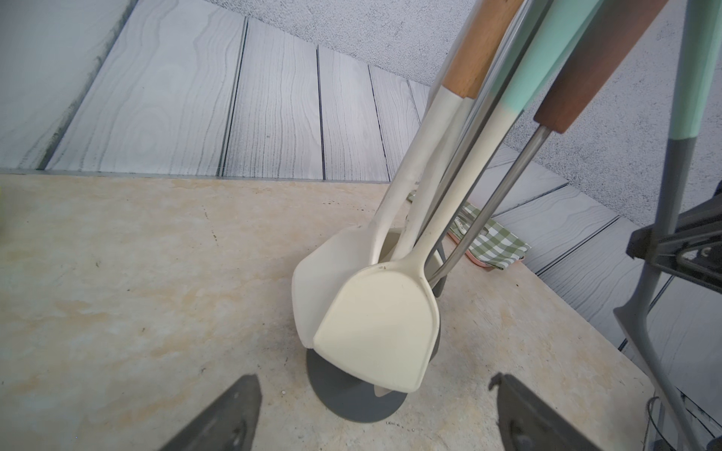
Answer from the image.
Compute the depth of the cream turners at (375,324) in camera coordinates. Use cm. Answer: 19.9 cm.
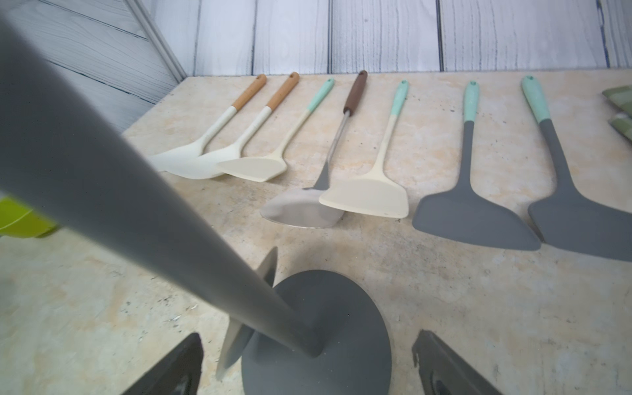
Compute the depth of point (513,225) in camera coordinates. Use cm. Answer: 19.8 cm.
